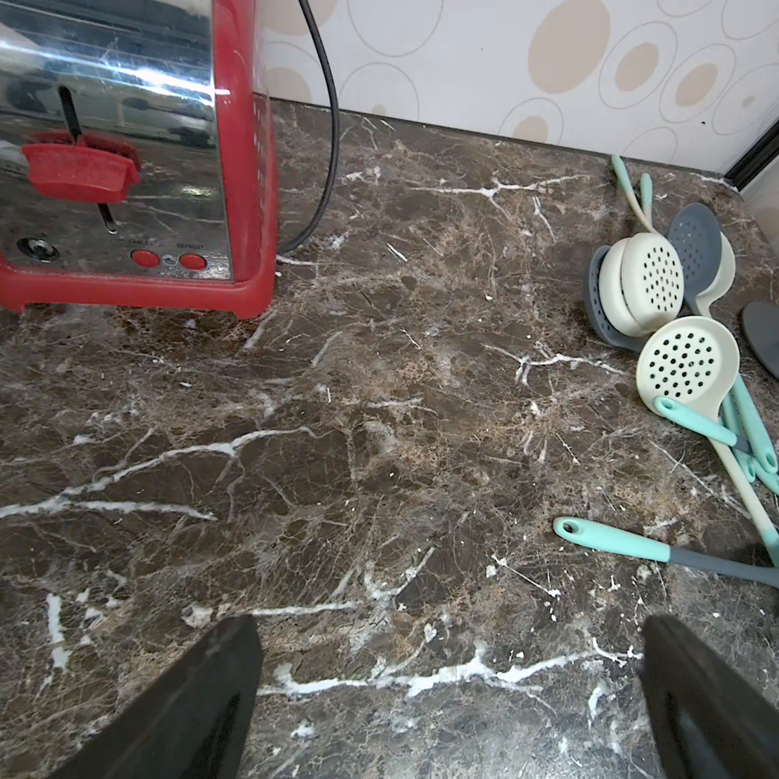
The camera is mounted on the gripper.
The teal handle seen at column 589, row 533 lies ahead of the gripper tips, along the gripper axis, by 21 cm.
The sideways correction needed to align the end effector with the teal handle seen at column 589, row 533 is 12 cm to the right.
